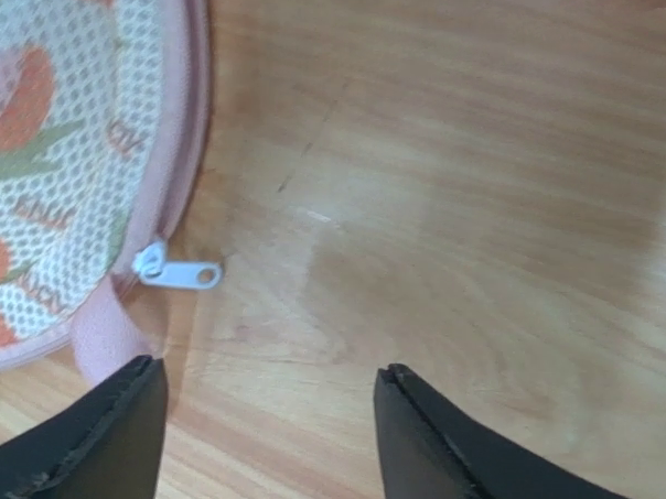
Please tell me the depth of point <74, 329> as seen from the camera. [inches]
around 7.4 in
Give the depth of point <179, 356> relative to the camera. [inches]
around 7.9 in
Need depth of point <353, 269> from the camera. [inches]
around 7.0 in
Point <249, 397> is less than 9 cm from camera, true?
no
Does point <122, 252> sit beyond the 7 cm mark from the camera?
yes
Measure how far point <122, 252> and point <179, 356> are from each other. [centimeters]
around 3.7 cm
